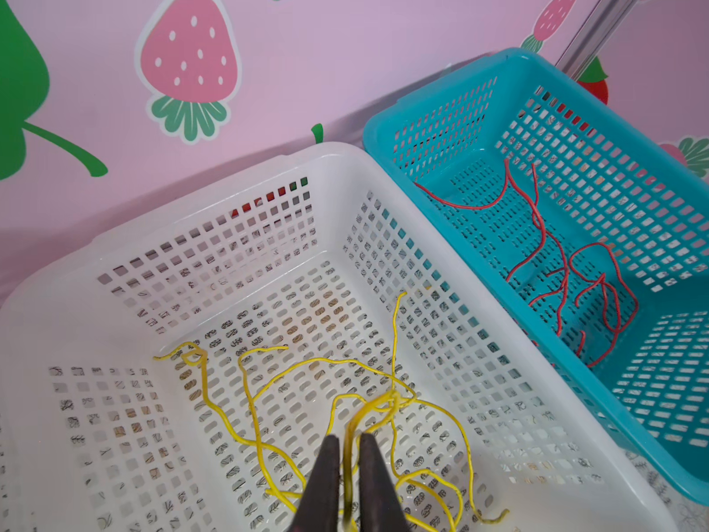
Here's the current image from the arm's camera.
Query: Distance of point (435, 92) from the lens?
Result: 299 millimetres
Query: closest to cam between point (197, 229) and point (640, 217)?
Result: point (197, 229)
Query: Work out how far point (691, 384) is from the camera's viewpoint.
Result: 237 millimetres
